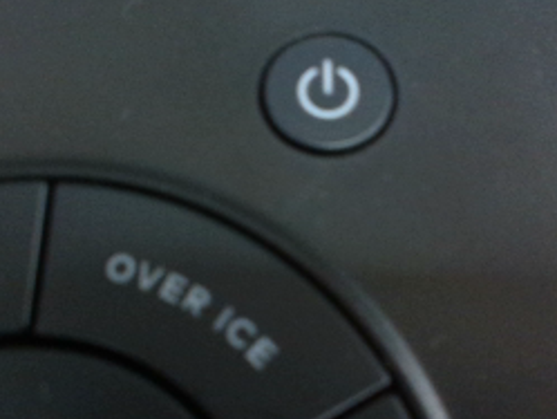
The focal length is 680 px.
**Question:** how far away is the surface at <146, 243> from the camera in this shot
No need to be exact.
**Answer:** ~2 in

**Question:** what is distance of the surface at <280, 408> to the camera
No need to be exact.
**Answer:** ~2 in

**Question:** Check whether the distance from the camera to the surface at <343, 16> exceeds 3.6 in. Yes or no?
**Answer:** No

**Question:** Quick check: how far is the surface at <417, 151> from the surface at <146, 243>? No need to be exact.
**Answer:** ~1 in

